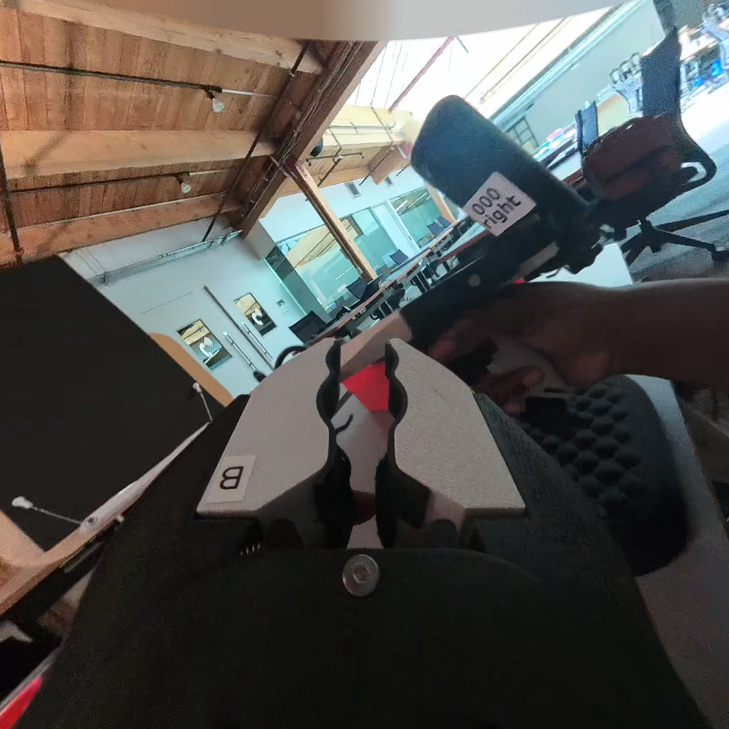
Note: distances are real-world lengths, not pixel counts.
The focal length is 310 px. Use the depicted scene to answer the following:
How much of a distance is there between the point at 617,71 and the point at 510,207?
6.82 metres

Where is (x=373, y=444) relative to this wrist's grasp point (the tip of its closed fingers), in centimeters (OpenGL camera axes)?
(1.4, -13.6, -33.8)

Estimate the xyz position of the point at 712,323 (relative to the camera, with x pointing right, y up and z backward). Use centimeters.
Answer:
(18.2, 2.1, -16.0)

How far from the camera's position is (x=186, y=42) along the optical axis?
2.39 m

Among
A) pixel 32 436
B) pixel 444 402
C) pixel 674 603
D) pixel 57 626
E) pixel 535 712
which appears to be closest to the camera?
pixel 535 712

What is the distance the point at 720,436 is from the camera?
8.66 inches

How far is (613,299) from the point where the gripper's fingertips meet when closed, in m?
0.13

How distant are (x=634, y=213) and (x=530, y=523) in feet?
7.35

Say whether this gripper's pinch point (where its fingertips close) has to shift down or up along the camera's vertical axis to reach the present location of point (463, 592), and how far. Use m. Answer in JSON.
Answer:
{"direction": "down", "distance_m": 0.045}

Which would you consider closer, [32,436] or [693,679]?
[693,679]

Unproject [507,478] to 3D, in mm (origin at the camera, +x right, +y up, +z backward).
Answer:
(32, -26, -69)

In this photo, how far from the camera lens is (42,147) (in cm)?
254.2

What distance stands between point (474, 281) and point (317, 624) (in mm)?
139

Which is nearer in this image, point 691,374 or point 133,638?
point 133,638

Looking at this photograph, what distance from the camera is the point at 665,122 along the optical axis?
54.28 inches

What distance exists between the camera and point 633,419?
0.22 meters

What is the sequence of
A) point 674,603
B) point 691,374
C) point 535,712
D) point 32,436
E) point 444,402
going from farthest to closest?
point 32,436 > point 691,374 > point 674,603 > point 444,402 > point 535,712

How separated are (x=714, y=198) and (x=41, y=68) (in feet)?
15.36

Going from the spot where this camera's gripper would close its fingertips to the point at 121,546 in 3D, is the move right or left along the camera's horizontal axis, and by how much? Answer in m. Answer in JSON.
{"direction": "left", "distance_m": 0.044}

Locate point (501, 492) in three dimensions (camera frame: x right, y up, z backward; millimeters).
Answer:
(30, -28, -66)

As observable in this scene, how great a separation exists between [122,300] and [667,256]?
570.9 cm

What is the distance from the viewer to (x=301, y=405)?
3.52 inches

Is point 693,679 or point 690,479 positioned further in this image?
point 690,479

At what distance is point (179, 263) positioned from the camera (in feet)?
16.14

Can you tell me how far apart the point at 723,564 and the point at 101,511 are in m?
0.61

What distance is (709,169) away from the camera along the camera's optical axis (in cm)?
143.0

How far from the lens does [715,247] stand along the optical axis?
4.931ft
